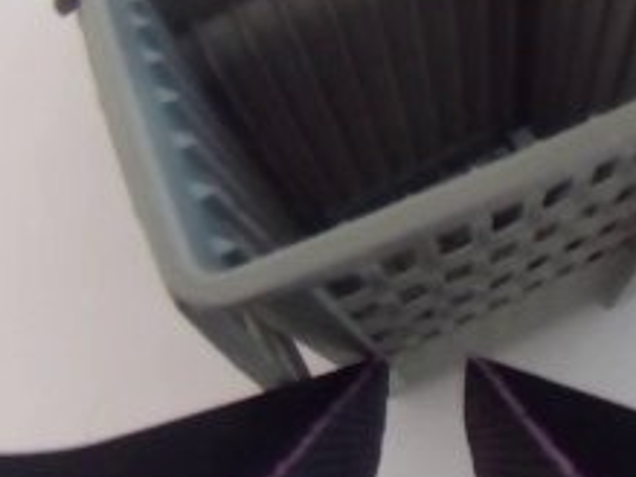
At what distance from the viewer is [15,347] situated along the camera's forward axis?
20.4cm

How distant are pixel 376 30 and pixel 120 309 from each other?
0.117 metres

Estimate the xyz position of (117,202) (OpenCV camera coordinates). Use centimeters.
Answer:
(-6.7, -1.1, 21.2)

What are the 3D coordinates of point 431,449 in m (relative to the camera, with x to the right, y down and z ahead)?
(0.028, 0.055, 0.162)

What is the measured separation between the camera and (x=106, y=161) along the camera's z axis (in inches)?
8.64

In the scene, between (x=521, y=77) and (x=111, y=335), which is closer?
(x=521, y=77)

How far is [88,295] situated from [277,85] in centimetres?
10.4

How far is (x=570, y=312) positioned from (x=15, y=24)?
0.251 meters

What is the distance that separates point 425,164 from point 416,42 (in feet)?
0.158

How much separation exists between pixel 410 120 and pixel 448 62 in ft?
0.063

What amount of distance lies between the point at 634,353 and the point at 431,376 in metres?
0.054

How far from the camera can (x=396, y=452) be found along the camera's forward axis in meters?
0.164

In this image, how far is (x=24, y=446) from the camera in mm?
191

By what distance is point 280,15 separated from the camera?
0.127m

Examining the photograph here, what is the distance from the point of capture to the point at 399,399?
169 mm

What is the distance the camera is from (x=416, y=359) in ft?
0.470

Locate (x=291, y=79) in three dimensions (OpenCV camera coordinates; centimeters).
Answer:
(-0.6, -3.4, 14.0)

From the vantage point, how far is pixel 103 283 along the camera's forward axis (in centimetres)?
20.3

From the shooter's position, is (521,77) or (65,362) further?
(65,362)

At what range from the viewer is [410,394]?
0.552 ft
